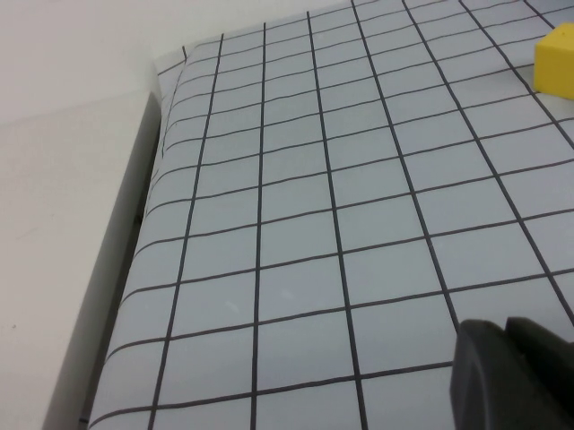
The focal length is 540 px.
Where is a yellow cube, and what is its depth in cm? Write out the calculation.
Location: (556, 61)
Endpoints: (553, 30), (553, 95)
Span in pixels = 95 − 30 = 65 px
Actual span ≈ 4.1 cm
Depth = focal length × actual span ÷ span in pixels = 540 × 4.1 ÷ 65 = 34.1 cm
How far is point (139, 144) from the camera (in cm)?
54.1
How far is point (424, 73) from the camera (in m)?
0.42
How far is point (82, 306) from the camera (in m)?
0.38
